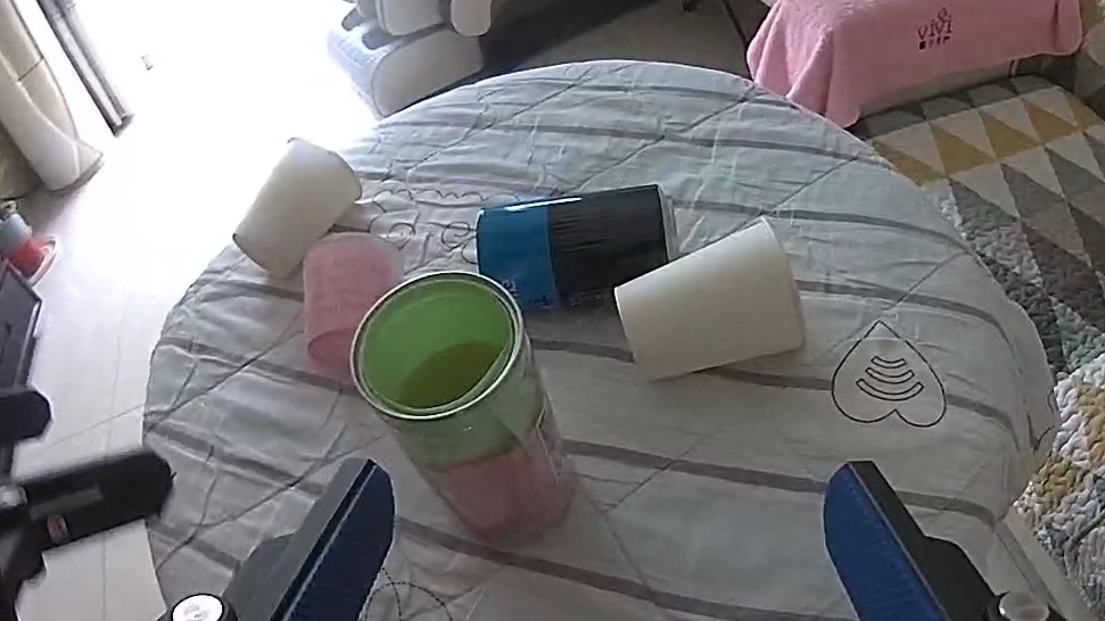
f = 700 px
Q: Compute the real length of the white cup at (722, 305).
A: 0.086 m
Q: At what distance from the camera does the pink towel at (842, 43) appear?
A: 0.896 m
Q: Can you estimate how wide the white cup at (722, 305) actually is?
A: 0.059 m
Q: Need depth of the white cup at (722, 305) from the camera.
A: 0.340 m
